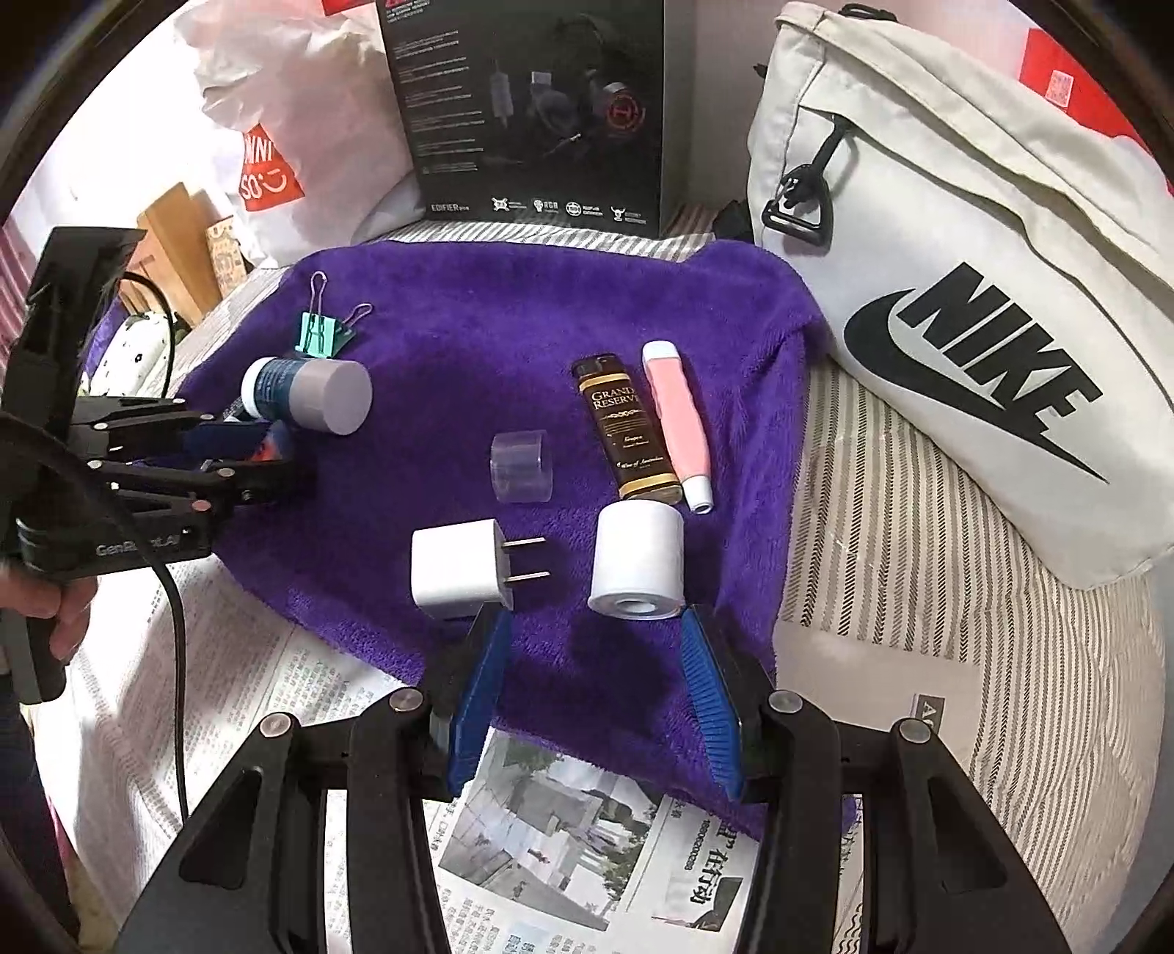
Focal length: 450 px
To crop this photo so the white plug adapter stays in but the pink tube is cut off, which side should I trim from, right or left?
right
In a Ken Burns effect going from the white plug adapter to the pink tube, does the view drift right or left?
right
